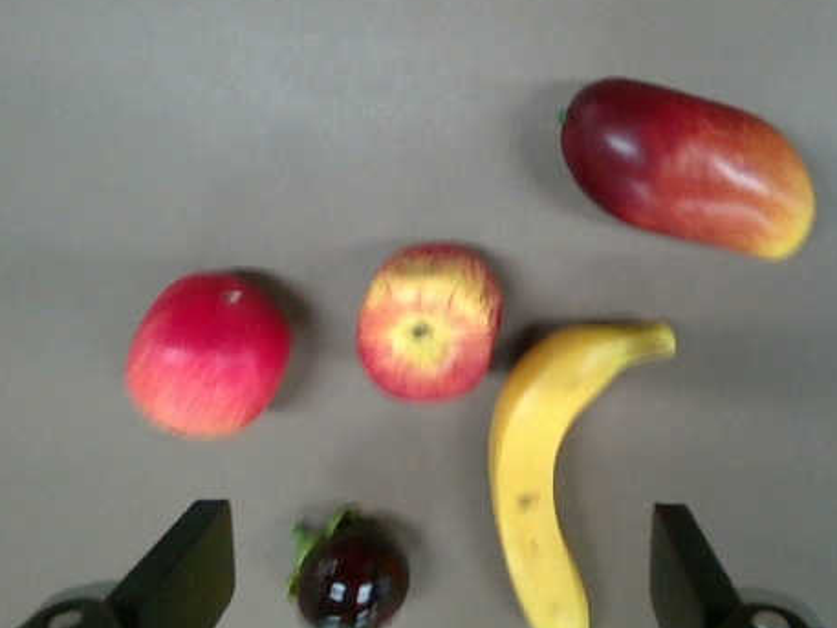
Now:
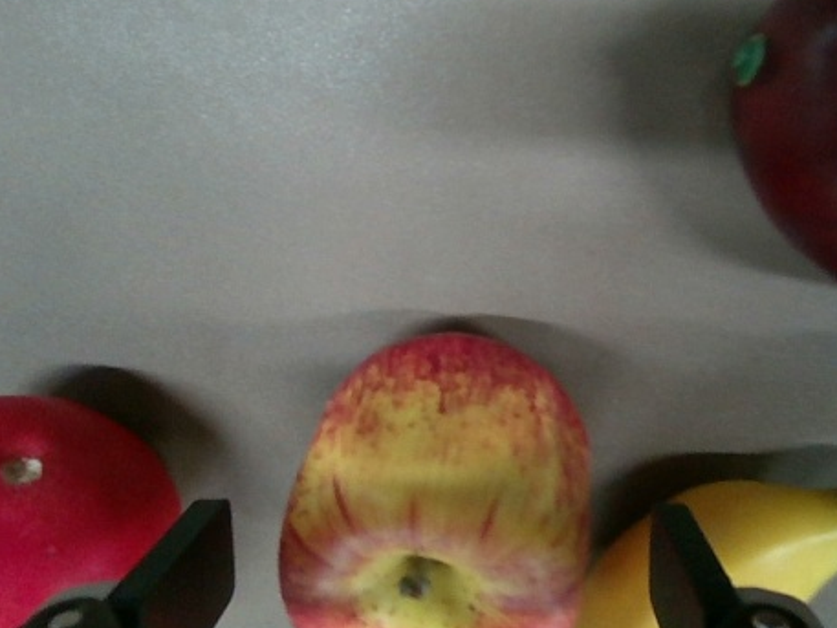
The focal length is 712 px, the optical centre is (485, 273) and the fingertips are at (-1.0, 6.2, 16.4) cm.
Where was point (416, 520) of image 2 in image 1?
[420, 299]
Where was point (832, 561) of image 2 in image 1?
[618, 360]
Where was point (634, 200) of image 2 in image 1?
[525, 185]
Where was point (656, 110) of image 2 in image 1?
[534, 142]
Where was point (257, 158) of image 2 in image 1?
[343, 160]
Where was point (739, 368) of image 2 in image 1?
[577, 270]
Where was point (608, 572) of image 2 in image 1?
[513, 369]
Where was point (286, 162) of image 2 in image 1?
[357, 162]
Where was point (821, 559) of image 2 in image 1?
[613, 360]
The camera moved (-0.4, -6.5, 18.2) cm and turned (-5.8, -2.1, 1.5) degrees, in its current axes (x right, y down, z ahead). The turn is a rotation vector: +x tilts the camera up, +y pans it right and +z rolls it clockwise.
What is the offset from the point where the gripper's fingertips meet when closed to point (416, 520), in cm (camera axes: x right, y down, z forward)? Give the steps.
In image 1: (420, 299)
Lens distortion: small
Without the rotation = (420, 299) rotated by (5.8, 2.1, -1.5) degrees = (446, 228)
Parallax in y = 228 - 520 = -292 px
Pixels from centre = 228 - 273 = -45 px
Depth = (focal length * move down - pixels from centre * move ahead) / parallax = (712 * (-6.5) - (-45) * 18.2) / (-292) = (-4628 - (-819)) / (-292) = -3809 / (-292) = 13.0 cm
Right of the camera = (x - centre x) * depth / focal length = (416 - 485) * 13.0 / 712 = -1.3 cm
Down from the camera = (y - centre y) * depth / focal length = (520 - 273) * 13.0 / 712 = 4.5 cm
Offset = (right, down, depth) - fingertips = (-1.3, 4.5, 13.0) - (-1.0, 6.2, 16.4) = (-0.3, -1.7, -3.4) cm
If I closed now, would that point be between the fingertips? no
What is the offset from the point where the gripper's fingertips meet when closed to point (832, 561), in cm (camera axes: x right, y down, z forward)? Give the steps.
In image 1: (618, 360)
Lens distortion: small
Without the rotation = (618, 360) rotated by (5.8, 2.1, -1.5) degrees = (645, 284)
Parallax in y = 284 - 561 = -277 px
Pixels from centre = 284 - 273 = 11 px
Depth = (focal length * move down - pixels from centre * move ahead) / parallax = (712 * (-6.5) - 11 * 18.2) / (-277) = (-4628 - 200.2) / (-277) = -4828.2 / (-277) = 17.4 cm
Right of the camera = (x - centre x) * depth / focal length = (832 - 485) * 17.4 / 712 = 8.5 cm
Down from the camera = (y - centre y) * depth / focal length = (561 - 273) * 17.4 / 712 = 7.0 cm
Offset = (right, down, depth) - fingertips = (8.5, 7.0, 17.4) - (-1.0, 6.2, 16.4) = (9.5, 0.8, 1.0) cm
If I closed now, would that point be between the fingertips? no
